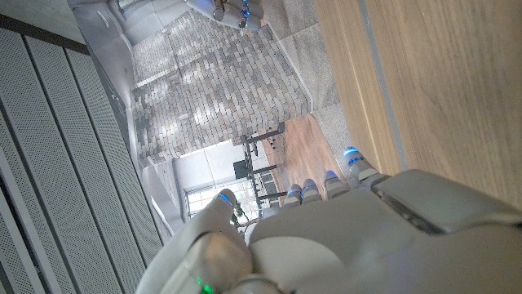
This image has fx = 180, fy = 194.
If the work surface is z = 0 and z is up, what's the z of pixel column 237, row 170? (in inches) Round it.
Measured up from the work surface, pixel column 237, row 170 is at 15 in.
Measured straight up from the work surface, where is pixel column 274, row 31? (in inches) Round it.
Measured up from the work surface, pixel column 274, row 31 is at 5 in.
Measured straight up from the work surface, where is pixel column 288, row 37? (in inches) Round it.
Measured up from the work surface, pixel column 288, row 37 is at 3 in.
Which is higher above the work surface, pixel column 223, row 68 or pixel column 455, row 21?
Of pixel column 223, row 68 and pixel column 455, row 21, pixel column 223, row 68 is higher.
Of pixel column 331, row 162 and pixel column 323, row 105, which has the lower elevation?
Of pixel column 331, row 162 and pixel column 323, row 105, pixel column 323, row 105 is lower.
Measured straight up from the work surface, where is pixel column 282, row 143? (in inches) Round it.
Relative to the work surface, the height of pixel column 282, row 143 is 8 in.
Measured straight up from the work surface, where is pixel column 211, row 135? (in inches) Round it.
Measured up from the work surface, pixel column 211, row 135 is at 17 in.
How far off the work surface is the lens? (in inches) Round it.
The camera is 5 in above the work surface.
